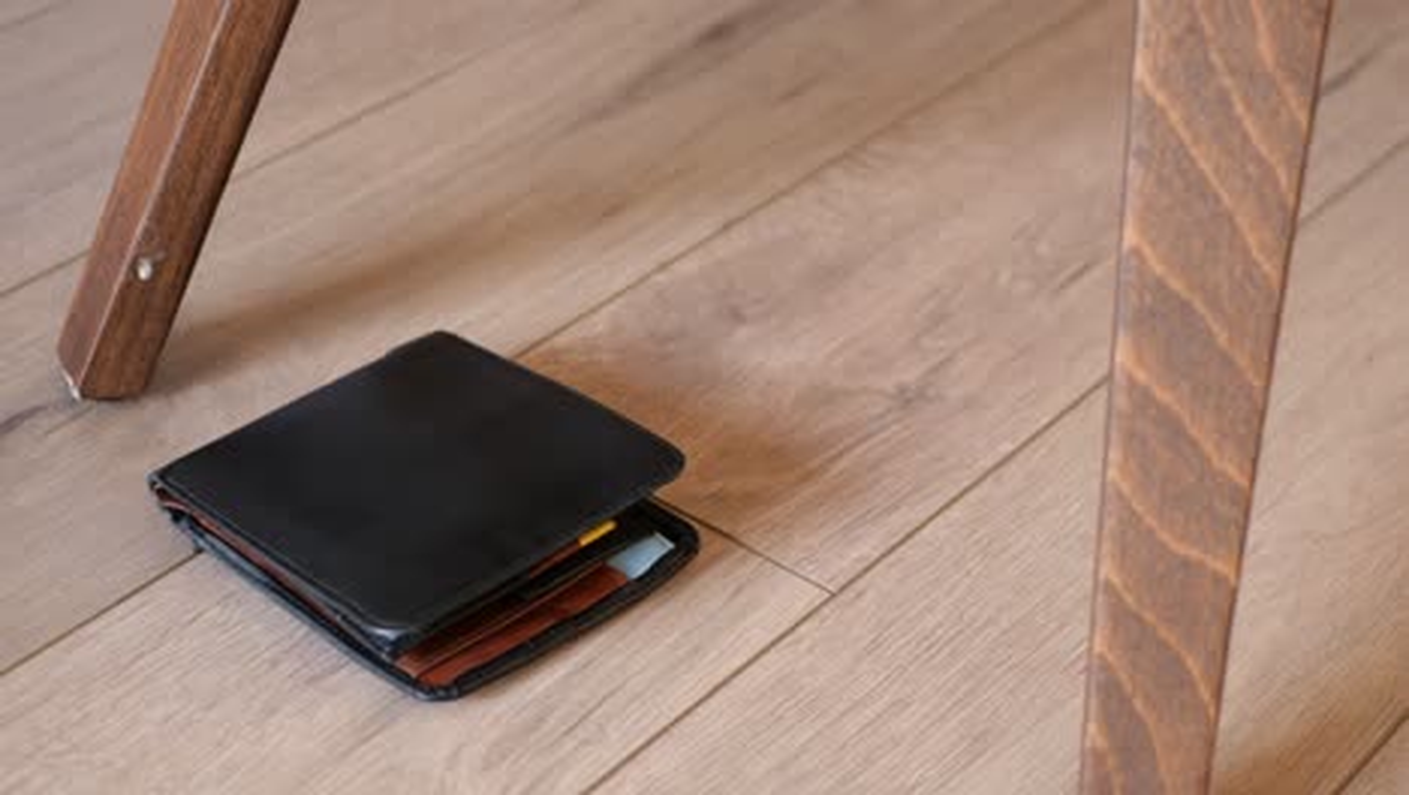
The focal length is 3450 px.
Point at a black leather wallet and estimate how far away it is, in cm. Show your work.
Position in the image: (441, 513)
Edge pixels: (158, 495), (693, 531)
Size in the image = √((693 - 158)² + (531 - 495)²) = 536 px
Physical size ≈ 13.0 cm
Depth = focal length · physical size / size in the image = 3450 · 13.0 / 536 = 83.7 cm
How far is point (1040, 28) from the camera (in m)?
1.09
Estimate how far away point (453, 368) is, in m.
0.89
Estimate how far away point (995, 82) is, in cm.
105.5
